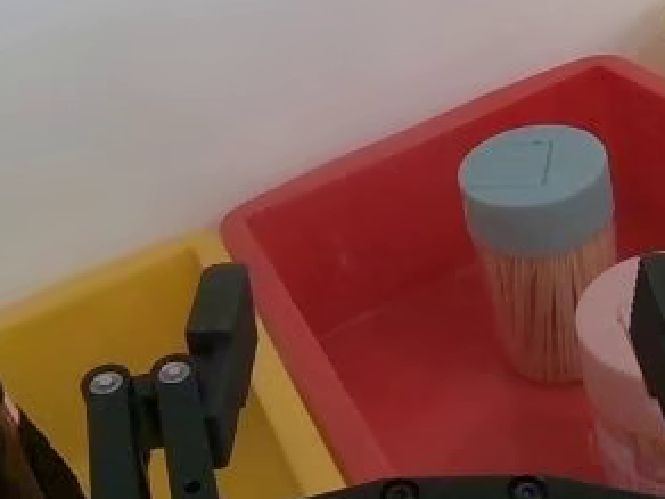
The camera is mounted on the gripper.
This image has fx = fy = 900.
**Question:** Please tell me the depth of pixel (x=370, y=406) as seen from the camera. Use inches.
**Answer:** 13.3 inches

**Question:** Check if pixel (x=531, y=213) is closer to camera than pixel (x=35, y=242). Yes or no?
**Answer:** yes

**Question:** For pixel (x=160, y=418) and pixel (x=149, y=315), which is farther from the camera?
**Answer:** pixel (x=149, y=315)

